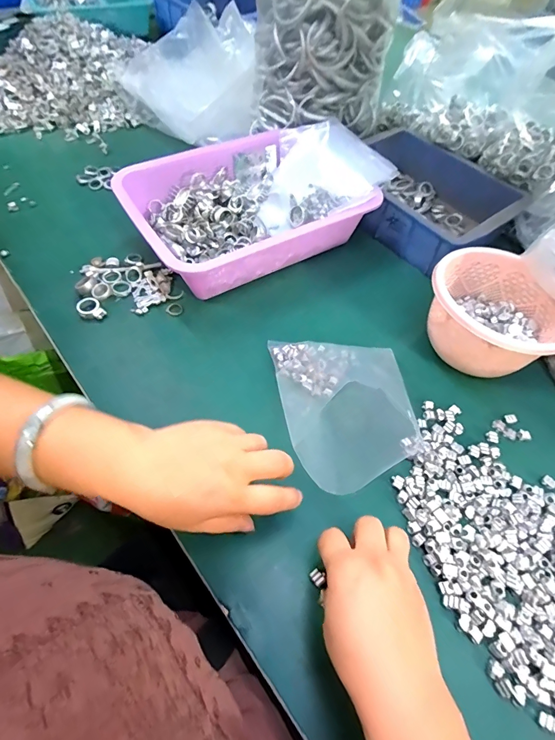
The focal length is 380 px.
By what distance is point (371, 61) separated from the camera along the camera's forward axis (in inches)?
22.06

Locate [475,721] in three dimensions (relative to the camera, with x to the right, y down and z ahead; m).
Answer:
(0.143, 0.254, 0.278)

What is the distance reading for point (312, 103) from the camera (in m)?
0.579

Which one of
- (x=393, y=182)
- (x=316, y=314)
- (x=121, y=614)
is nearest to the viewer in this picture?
(x=121, y=614)

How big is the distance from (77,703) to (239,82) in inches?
30.21

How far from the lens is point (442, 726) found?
0.209 metres

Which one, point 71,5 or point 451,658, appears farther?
point 71,5

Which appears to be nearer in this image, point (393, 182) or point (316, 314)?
point (316, 314)

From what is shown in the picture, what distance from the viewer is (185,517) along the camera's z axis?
26.5 cm

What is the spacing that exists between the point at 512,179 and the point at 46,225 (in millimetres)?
663

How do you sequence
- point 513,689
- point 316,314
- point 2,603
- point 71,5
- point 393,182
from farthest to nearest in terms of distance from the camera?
point 71,5
point 393,182
point 316,314
point 513,689
point 2,603

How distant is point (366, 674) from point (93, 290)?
0.459m

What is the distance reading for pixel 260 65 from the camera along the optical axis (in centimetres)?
60.1

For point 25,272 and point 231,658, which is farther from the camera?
point 25,272

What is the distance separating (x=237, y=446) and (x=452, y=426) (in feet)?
0.790

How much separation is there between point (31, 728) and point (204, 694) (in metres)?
0.099

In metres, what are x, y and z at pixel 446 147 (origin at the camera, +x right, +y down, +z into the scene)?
(0.258, -0.339, 0.585)

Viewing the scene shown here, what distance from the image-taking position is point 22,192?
0.597m

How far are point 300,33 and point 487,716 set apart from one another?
0.749 metres

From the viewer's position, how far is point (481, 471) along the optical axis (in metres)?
0.373

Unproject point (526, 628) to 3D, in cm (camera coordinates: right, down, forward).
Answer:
(19.5, 20.2, 30.1)

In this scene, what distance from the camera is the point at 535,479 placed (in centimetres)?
37.3

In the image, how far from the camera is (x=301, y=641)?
29.7cm
